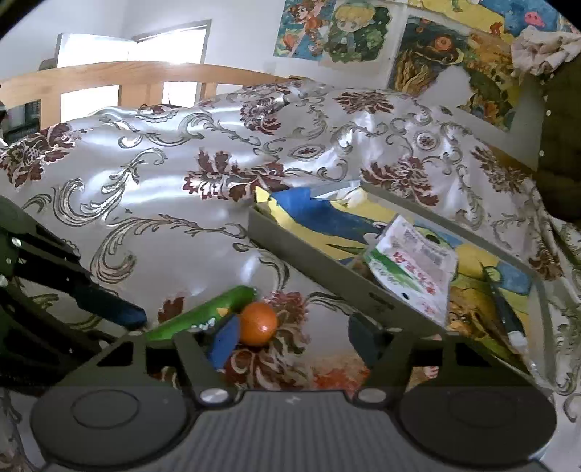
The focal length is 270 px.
1. Less than 9 cm from the camera: is that where the dark pen at (505, 312) is? Write 1 for yes and 0 for no.
0
2. Less than 20 cm from the camera: is that where the point at (290, 190) is? Write 1 for yes and 0 for no.
0
3. Less than 7.5 cm from the camera: is that where the small orange fruit at (259, 324) is? Write 1 for yes and 0 for no.
0
4. Less than 46 cm from the camera: is that where the white-and-green snack bag at (410, 272) is? Write 1 for yes and 0 for no.
1
